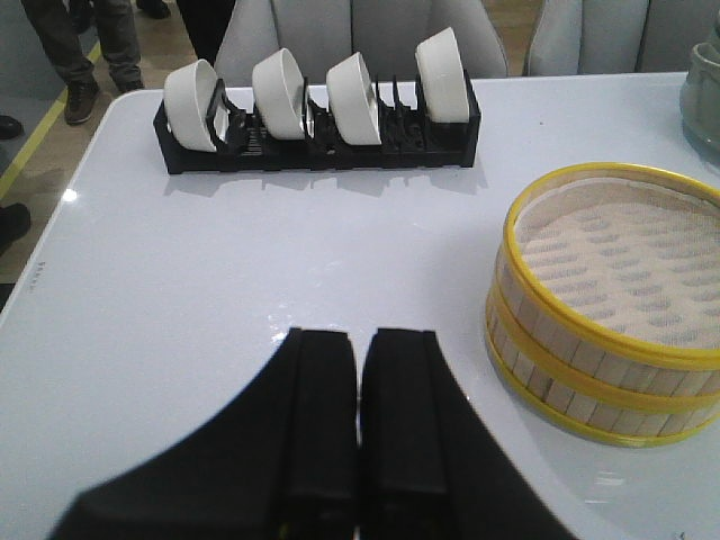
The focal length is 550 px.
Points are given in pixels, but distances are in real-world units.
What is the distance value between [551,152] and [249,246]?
42.1 centimetres

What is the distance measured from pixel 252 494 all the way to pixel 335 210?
608 mm

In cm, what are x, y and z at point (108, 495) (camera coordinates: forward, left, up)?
(6.1, 2.8, -2.8)

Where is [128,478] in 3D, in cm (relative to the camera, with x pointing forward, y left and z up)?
(6.5, 2.7, -2.7)

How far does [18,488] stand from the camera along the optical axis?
0.44 metres

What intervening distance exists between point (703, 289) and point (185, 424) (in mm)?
445

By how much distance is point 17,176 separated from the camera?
6.764 feet

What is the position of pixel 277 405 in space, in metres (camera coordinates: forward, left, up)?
(0.083, 0.013, -0.024)

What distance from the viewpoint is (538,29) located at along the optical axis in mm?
934

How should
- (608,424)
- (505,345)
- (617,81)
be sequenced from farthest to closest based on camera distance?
1. (617,81)
2. (505,345)
3. (608,424)

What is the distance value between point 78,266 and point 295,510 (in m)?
0.62

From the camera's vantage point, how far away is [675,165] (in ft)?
2.36

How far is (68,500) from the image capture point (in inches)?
17.04

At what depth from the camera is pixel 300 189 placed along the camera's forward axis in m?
0.70

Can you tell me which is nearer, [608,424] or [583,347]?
[583,347]

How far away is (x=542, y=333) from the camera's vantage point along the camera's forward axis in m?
0.42

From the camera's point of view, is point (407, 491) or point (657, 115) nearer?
point (407, 491)

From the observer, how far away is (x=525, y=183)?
698mm

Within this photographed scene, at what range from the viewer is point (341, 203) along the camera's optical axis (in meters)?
0.68

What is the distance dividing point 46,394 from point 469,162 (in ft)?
1.75

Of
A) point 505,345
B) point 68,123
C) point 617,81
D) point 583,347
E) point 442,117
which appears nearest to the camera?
point 583,347

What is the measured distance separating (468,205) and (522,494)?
61.6cm
